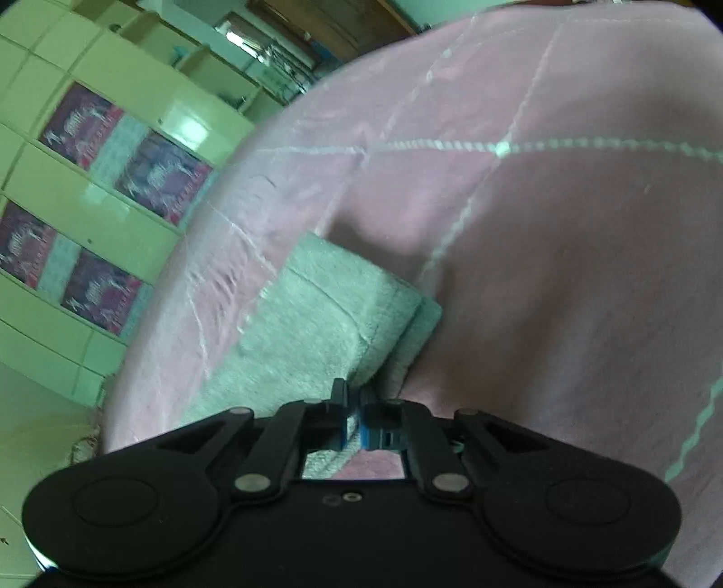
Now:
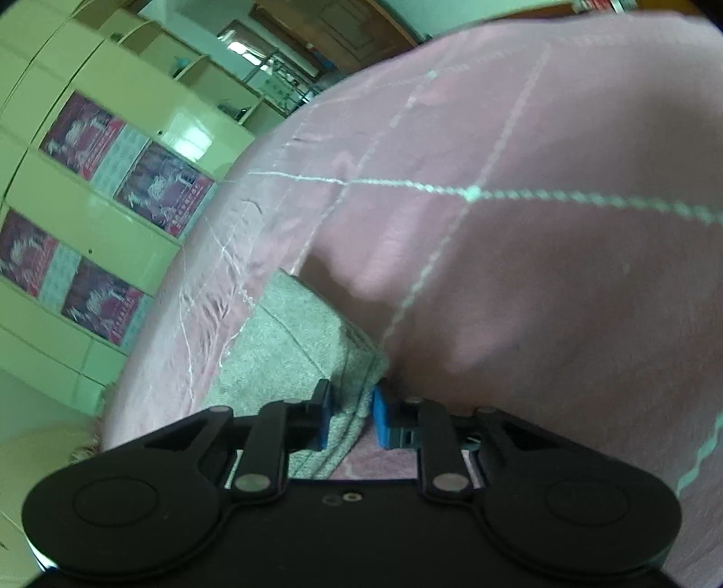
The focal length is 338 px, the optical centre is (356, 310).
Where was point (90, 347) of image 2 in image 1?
[90, 338]
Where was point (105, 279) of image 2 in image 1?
[104, 269]
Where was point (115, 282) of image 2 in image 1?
[115, 272]
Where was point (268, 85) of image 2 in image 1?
[265, 75]
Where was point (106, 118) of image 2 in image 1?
[105, 107]
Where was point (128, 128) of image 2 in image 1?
[127, 117]
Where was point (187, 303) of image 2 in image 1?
[195, 281]
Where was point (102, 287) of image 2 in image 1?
[101, 277]
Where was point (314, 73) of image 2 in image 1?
[311, 64]
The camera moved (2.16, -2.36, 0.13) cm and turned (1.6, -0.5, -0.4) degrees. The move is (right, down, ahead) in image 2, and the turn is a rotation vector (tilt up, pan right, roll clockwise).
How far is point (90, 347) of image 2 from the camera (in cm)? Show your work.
Match in image 1: (90, 338)
Lens distortion: too large to triangulate
Depth by eye ≈ 151.2 cm
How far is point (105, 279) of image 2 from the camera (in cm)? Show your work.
Match in image 1: (104, 269)
Lens distortion: too large to triangulate
Depth by eye ≈ 147.1 cm
